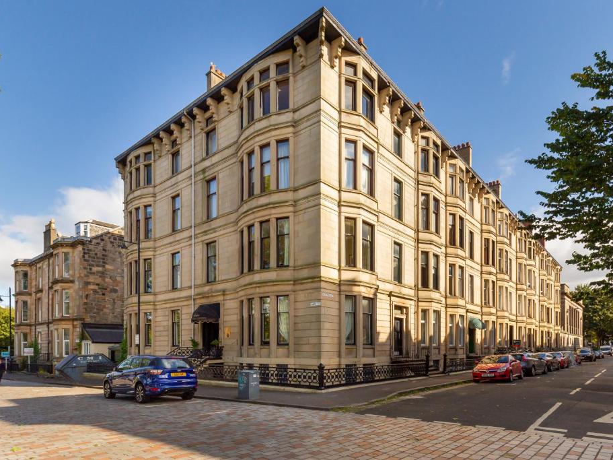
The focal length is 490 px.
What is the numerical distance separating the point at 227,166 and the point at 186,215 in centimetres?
503

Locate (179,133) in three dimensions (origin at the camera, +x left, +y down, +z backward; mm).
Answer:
(8293, -6359, -32368)

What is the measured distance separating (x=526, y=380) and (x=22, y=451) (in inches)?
938

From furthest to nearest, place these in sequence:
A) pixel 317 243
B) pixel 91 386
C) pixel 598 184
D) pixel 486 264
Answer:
pixel 486 264
pixel 91 386
pixel 317 243
pixel 598 184

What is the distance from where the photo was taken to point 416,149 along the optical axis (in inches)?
1226

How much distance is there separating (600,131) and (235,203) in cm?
1772

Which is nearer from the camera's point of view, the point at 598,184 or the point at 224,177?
the point at 598,184

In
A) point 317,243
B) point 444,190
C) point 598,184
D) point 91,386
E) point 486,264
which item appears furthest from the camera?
point 486,264

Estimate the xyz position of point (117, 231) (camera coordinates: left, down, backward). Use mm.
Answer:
(18325, 125, -47911)

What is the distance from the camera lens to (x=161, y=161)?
112ft

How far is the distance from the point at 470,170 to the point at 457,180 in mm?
4035

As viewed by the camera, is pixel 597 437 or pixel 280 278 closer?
pixel 597 437

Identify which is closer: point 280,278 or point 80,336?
point 280,278

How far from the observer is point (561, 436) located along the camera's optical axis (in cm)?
1029

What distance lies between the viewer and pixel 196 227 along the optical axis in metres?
30.0

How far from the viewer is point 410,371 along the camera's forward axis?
25.5 metres

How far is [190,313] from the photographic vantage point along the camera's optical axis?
29.5 m

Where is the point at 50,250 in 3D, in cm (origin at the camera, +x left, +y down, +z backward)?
(2693, 211, -5200)

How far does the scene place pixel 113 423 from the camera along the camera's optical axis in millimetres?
12387

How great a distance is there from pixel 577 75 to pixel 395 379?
15.2 meters

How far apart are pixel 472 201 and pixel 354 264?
2176cm

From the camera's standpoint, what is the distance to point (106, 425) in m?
11.9

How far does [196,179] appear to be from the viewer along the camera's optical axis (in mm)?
30494
